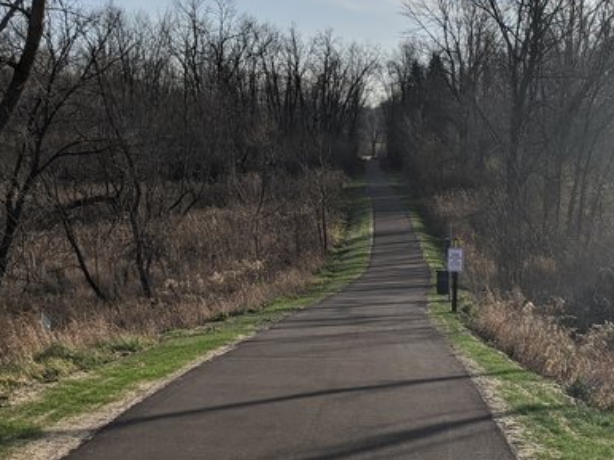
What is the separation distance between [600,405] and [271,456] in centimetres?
525

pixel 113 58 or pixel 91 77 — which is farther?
pixel 113 58

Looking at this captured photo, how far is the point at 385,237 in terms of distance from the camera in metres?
46.9

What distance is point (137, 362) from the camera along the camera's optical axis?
12770mm

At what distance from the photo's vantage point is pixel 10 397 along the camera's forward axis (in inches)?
377

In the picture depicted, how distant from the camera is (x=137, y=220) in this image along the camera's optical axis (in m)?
30.8

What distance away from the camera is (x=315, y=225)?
46.9 m

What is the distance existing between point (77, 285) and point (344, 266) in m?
11.0

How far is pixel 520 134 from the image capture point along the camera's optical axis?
34.0m

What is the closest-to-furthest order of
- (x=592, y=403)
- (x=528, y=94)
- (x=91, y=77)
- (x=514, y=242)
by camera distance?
(x=592, y=403)
(x=91, y=77)
(x=514, y=242)
(x=528, y=94)

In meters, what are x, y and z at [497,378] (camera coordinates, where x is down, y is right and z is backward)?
(2.08, 2.67, -11.60)

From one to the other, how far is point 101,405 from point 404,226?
43.1 m

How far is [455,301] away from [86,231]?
71.9 feet

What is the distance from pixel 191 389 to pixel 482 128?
46.1m

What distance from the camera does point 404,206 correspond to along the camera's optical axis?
209ft

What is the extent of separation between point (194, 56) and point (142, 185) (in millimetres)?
43113

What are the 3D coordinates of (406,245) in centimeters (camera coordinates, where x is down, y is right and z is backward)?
(82, 515, -4301)

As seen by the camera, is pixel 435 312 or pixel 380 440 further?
pixel 435 312

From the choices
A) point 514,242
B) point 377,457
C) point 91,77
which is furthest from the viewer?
point 514,242

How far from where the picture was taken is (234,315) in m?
21.7

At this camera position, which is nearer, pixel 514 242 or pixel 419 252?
pixel 514 242

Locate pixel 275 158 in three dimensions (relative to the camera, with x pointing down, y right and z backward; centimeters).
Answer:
(-489, -203, -5792)

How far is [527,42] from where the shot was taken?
32731 millimetres
